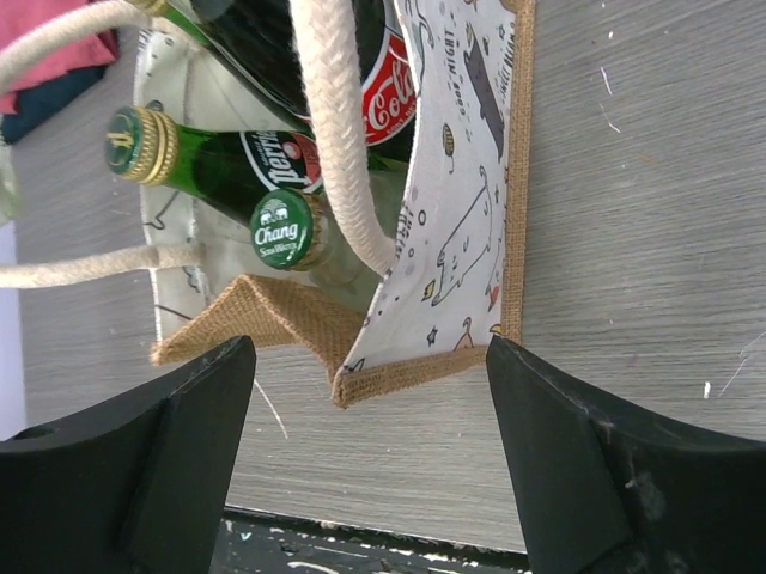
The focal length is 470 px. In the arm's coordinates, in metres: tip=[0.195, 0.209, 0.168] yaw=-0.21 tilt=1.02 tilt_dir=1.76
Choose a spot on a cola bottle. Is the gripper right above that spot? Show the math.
Cola bottle: pixel (251, 30)
Spot straight below the gripper: (375, 348)
Gap right in the image ≈ -0.025 m
Gap up in the image ≈ 0.099 m
Image right, in the arm's axes = (cos(yaw), sin(yaw)) = (cos(-0.21), sin(-0.21)) = (0.978, -0.208)
Image up, in the arm's axes = (-sin(yaw), cos(yaw)) = (0.208, 0.978)
Move = gap right × image right + gap up × image up = -0.025 × (0.978, -0.208) + 0.099 × (0.208, 0.978) = (-0.004, 0.102) m
Target = tip + move = (0.195, 0.209) + (-0.004, 0.102) = (0.191, 0.311) m
Distance to move = √((-0.004)² + 0.102²) = 0.102 m
Lined up (within 0.02 m)? 0.102 ≥ 0.02, so no
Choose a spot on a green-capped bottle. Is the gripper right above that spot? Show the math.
Green-capped bottle: pixel (296, 236)
Spot straight below the gripper: (375, 348)
Gap right in the image ≈ -0.021 m
Gap up in the image ≈ 0.036 m
Image right, in the arm's axes = (cos(yaw), sin(yaw)) = (cos(-0.21), sin(-0.21)) = (0.978, -0.208)
Image up, in the arm's axes = (-sin(yaw), cos(yaw)) = (0.208, 0.978)
Move = gap right × image right + gap up × image up = -0.021 × (0.978, -0.208) + 0.036 × (0.208, 0.978) = (-0.013, 0.040) m
Target = tip + move = (0.195, 0.209) + (-0.013, 0.040) = (0.182, 0.249) m
Distance to move = √((-0.013)² + 0.040²) = 0.042 m
Lined up (within 0.02 m)? 0.042 ≥ 0.02, so no
